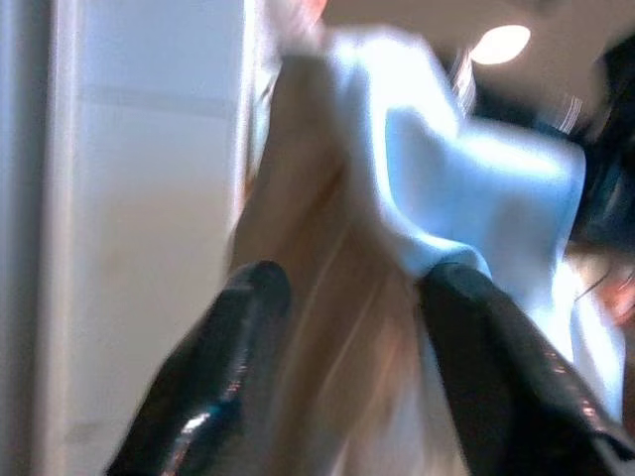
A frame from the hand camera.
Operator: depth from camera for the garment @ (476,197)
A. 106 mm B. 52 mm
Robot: A.
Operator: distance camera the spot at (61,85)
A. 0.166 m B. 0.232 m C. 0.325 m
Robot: C.
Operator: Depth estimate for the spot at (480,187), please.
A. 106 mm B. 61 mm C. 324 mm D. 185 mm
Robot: A.
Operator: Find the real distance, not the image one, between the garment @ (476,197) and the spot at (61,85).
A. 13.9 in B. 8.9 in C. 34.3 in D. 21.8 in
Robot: A.
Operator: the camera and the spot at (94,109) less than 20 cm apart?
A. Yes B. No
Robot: B.
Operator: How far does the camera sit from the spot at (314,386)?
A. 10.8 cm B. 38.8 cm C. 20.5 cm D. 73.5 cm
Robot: A.
